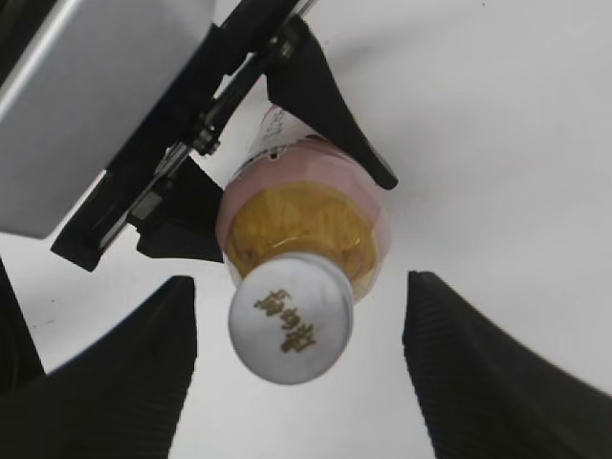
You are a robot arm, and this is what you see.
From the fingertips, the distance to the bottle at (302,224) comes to 0.04 meters.
